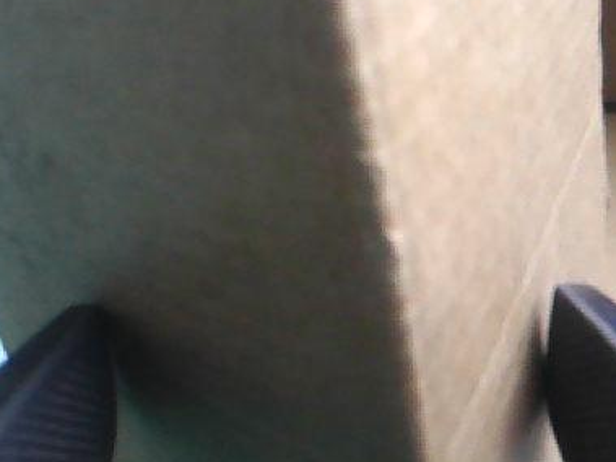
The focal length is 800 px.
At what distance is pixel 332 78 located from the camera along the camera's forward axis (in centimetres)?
7.0

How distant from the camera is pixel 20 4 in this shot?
0.093m

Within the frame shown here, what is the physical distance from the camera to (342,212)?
7.8 cm

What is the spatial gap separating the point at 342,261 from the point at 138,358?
0.049 meters

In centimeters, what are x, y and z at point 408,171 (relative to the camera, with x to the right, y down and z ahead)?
(1.0, -0.6, 7.9)

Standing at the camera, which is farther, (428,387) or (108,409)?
(108,409)

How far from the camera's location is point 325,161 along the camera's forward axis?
76 millimetres

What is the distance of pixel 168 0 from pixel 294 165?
20mm

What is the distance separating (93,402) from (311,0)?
68 mm

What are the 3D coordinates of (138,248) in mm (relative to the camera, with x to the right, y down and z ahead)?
(-22, 2, 104)

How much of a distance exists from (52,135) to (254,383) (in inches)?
1.59

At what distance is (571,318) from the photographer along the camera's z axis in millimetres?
109

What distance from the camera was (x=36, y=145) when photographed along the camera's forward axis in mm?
107

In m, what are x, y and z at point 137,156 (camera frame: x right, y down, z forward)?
(-0.020, -0.009, 0.094)

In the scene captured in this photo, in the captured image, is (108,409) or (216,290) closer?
(216,290)

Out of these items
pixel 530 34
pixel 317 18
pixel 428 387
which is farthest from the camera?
pixel 530 34

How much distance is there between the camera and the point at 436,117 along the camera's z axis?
8.4 centimetres

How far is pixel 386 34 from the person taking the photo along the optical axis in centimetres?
7.2

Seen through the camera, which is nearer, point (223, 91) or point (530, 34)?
point (223, 91)

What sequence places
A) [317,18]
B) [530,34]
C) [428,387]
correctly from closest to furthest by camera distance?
[317,18] → [428,387] → [530,34]

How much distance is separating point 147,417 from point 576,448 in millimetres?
62

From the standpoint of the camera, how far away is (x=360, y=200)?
0.076 m
